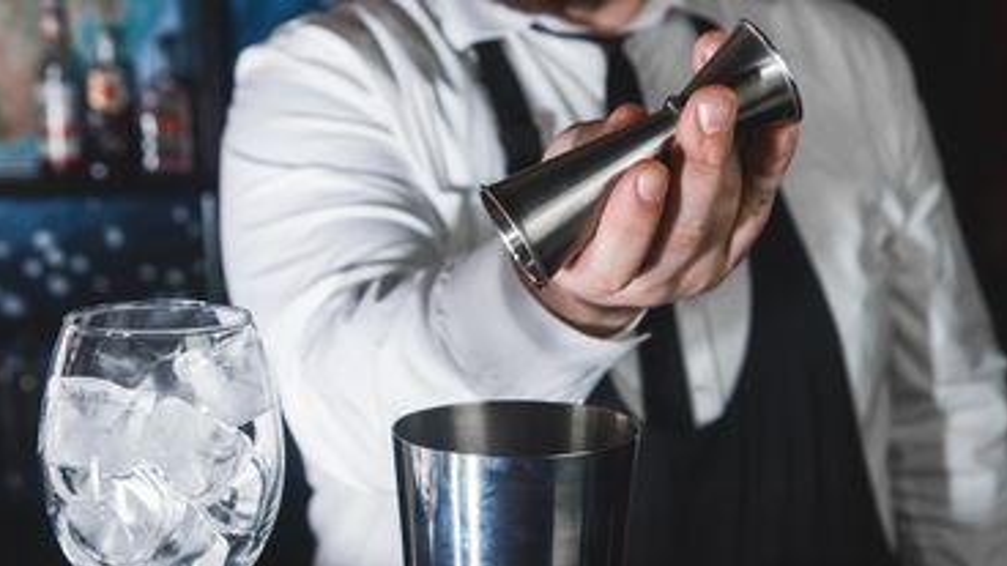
How long is it, the metal jigger at column 597, row 162? A rough figure will do.
=> 12cm
If you measured straight from the metal jigger at column 597, row 162 to the wine glass at column 165, row 559 with a ruler, what would you get? A rough figure will do.
=> 21cm
Give me the range from the camera to the wine glass. A rough figure will do.
=> 79cm
